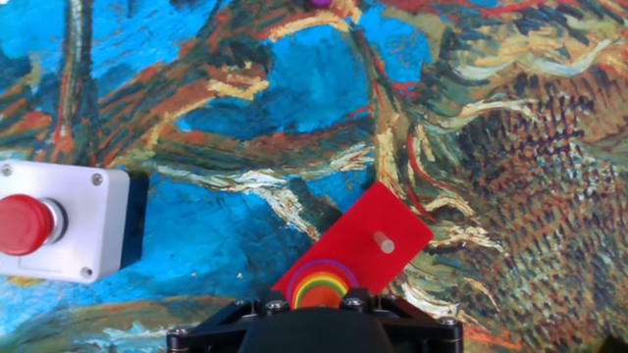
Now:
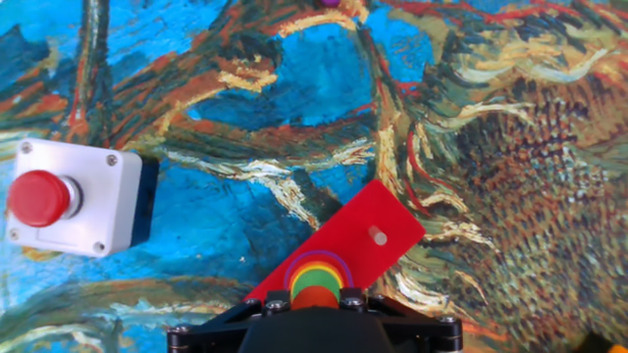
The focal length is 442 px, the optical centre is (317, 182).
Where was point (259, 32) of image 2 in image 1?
[249, 38]
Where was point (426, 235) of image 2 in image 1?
[431, 242]
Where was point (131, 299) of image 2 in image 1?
[125, 323]
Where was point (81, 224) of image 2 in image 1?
[66, 248]
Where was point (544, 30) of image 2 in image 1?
[543, 23]
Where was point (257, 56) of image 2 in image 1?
[247, 62]
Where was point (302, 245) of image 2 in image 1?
[303, 256]
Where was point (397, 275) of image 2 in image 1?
[404, 285]
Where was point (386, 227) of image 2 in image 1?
[391, 232]
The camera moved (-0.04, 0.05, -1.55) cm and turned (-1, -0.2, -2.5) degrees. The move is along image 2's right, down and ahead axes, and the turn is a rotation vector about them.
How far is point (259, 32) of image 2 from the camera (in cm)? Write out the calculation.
Match in image 1: (249, 38)
Lens distortion: small
Corrected for the turn = (249, 38) rotated by (1, 0.2, 2.5) degrees = (257, 27)
Parallax in y = 27 - 32 = -5 px, too small to triangulate
Depth: about 34.7 cm
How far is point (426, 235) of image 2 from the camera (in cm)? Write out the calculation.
Match in image 1: (431, 242)
Lens distortion: small
Corrected for the turn = (431, 242) rotated by (1, 0.2, 2.5) degrees = (430, 239)
Parallax in x = 430 - 426 = 4 px, too small to triangulate
Depth: about 34.7 cm
